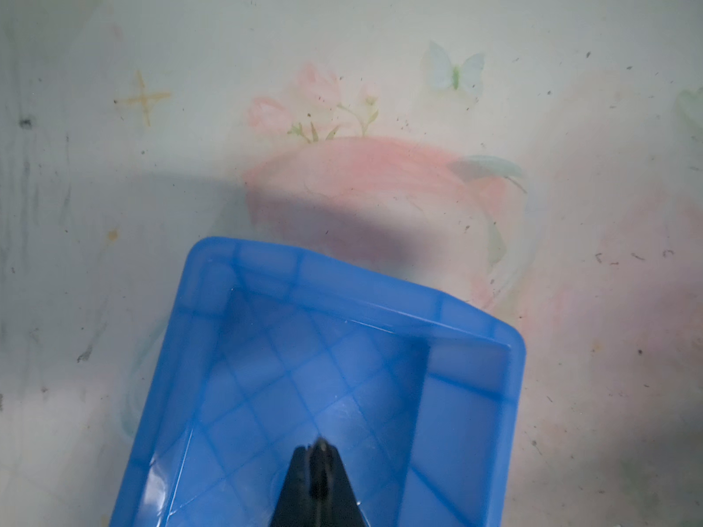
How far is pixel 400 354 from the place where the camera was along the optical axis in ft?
0.555

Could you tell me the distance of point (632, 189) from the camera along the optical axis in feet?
0.774

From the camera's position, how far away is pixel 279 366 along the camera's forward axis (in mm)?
151

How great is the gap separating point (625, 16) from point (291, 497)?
0.370 metres

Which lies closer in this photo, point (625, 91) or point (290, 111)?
point (290, 111)

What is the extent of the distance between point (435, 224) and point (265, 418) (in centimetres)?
14.5

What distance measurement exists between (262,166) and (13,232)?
133mm

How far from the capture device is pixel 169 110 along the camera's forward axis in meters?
0.163

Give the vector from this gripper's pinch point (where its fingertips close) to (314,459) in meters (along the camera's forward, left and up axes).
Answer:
(0.054, 0.007, -0.037)

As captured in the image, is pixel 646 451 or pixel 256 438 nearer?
pixel 256 438

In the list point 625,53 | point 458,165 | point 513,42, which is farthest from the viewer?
point 625,53

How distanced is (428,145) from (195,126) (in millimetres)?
143

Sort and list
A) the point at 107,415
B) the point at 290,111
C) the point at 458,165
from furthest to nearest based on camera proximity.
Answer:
the point at 458,165 > the point at 290,111 > the point at 107,415

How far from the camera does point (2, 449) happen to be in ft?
0.386

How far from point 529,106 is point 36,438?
1.132ft

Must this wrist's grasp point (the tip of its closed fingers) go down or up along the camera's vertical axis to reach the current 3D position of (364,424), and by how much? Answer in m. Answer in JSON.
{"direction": "down", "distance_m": 0.026}

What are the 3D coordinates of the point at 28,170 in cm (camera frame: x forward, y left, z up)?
(13.9, 17.2, 4.7)

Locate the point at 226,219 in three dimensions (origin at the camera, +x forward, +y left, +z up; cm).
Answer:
(16.1, 7.2, 2.3)

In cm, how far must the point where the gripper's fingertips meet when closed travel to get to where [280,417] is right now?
6.5

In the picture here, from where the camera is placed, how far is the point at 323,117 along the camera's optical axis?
7.29 inches

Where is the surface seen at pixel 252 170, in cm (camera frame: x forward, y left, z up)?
(16.9, 5.9, 5.1)

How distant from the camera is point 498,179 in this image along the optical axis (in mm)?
210

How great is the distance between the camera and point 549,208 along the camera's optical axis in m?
0.216

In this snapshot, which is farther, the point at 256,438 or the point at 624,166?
the point at 624,166

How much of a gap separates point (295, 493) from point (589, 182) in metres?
0.259

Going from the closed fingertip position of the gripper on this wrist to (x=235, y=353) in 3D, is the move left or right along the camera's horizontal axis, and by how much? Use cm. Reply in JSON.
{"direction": "left", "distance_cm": 4.9}

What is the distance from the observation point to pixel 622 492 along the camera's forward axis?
0.645ft
